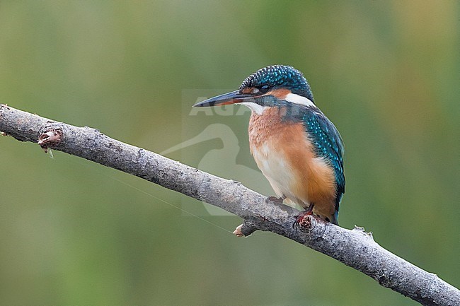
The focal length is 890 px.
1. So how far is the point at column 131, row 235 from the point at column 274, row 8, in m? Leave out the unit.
0.200
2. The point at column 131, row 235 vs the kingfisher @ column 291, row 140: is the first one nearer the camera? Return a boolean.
False
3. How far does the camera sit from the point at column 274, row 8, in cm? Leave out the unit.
65.0
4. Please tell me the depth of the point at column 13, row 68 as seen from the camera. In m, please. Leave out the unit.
0.685
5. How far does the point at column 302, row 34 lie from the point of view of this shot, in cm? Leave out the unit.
65.9
